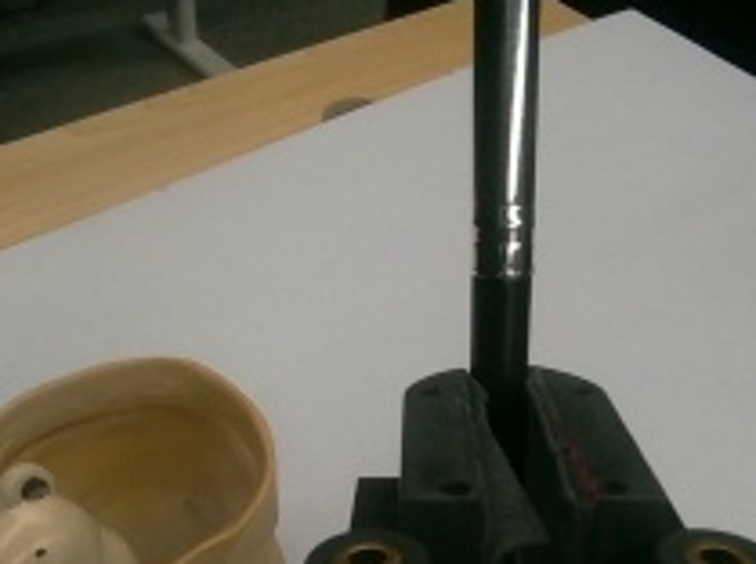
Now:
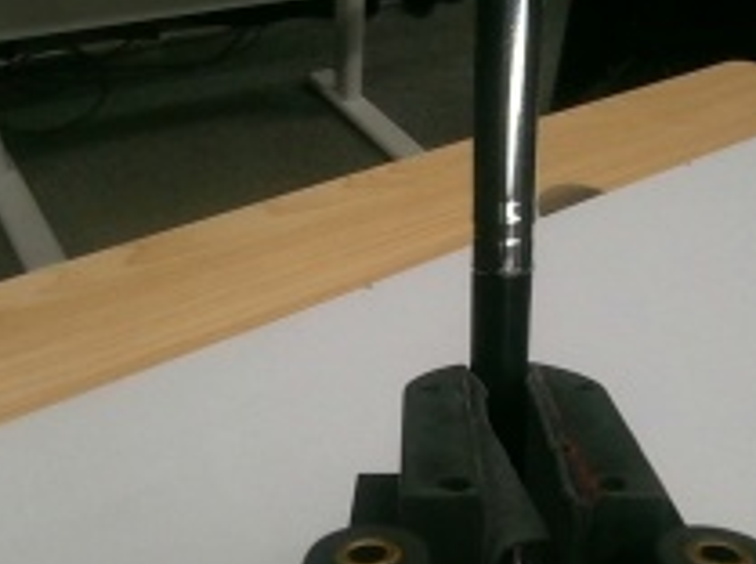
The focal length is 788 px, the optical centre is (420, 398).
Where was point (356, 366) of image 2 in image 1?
[153, 253]
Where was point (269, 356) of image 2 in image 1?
[75, 249]
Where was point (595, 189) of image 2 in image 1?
[367, 100]
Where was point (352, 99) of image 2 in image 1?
[188, 42]
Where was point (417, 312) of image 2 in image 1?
[208, 207]
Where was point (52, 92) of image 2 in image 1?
out of view
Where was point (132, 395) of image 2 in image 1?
out of view
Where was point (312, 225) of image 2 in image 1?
[116, 143]
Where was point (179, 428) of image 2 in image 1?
out of view
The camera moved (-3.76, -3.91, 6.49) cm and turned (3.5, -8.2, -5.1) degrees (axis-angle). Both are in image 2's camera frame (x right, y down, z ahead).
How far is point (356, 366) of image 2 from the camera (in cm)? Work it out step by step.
Same point in image 1: (153, 253)
Lens distortion: small
Corrected for the turn = (153, 253) rotated by (-3.5, 8.2, 5.1) degrees = (287, 289)
Disparity in y = 289 − 366 = -77 px
Pixels from centre = 289 − 398 = -109 px
Depth = (focal length × move down − pixels from centre × move ahead) ÷ disparity = (788 × (-3.91) − (-109) × 6.49) ÷ (-77) = (-3081.08 − (-707.41)) ÷ (-77) = -2373.67 ÷ (-77) = 30.8 cm
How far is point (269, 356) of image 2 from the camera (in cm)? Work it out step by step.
Same point in image 1: (75, 249)
Lens distortion: small
Corrected for the turn = (75, 249) rotated by (-3.5, 8.2, 5.1) degrees = (216, 281)
Disparity in y = 281 − 356 = -75 px
Pixels from centre = 281 − 398 = -117 px
Depth = (focal length × move down − pixels from centre × move ahead) ÷ disparity = (788 × (-3.91) − (-117) × 6.49) ÷ (-75) = (-3081.08 − (-759.33)) ÷ (-75) = -2321.75 ÷ (-75) = 31.0 cm
